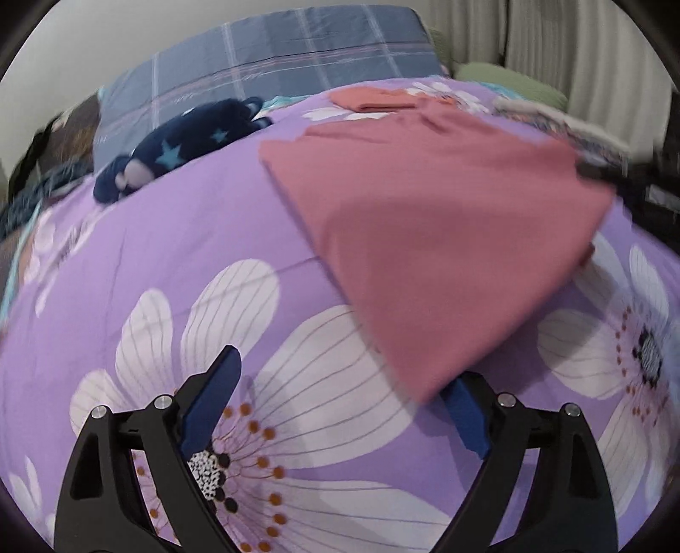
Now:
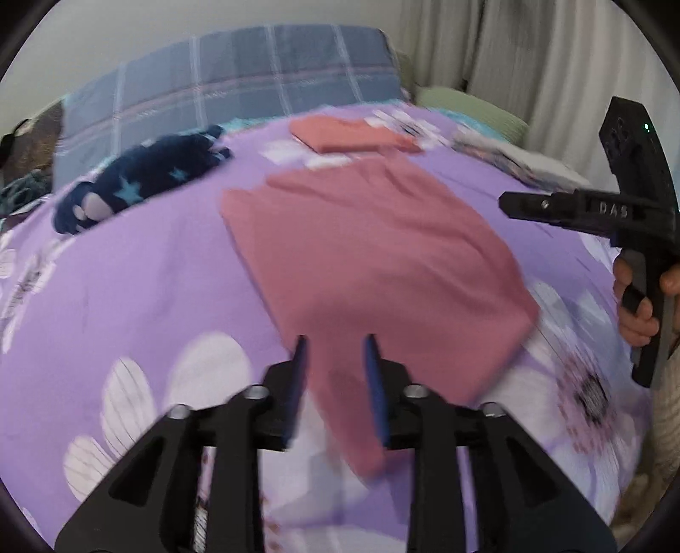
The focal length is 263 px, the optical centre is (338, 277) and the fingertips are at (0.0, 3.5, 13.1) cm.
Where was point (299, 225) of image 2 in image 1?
[338, 161]
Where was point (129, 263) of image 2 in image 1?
[168, 210]
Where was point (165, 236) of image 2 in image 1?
[204, 184]
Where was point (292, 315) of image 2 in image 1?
[329, 232]
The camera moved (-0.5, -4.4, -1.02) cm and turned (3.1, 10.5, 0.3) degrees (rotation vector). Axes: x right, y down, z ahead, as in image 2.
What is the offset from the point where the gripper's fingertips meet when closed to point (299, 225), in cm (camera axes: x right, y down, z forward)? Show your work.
Same point in image 1: (338, 161)
Lens distortion: too large to triangulate
Estimated depth: about 22.6 cm
Right of the camera = (x - centre x) * depth / focal length = (299 - 338) * 22.6 / 263 = -3.4 cm
Down from the camera = (y - centre y) * depth / focal length = (225 - 277) * 22.6 / 263 = -4.5 cm
Offset = (right, down, depth) - fingertips = (-3.4, -4.5, 22.6) - (0.0, 3.5, 13.1) = (-3.4, -8.0, 9.5) cm
Would the fingertips close on that exact spot? no
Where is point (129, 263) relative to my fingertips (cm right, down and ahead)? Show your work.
Same point in image 1: (168, 210)
Lens distortion: too large to triangulate
Estimated depth: about 21.2 cm
Right of the camera: about -21.9 cm
Down from the camera: about -1.5 cm
Offset = (right, down, depth) - fingertips = (-21.9, -1.5, 21.2) - (0.0, 3.5, 13.1) = (-21.9, -5.0, 8.1) cm
Would the fingertips close on that exact spot? no
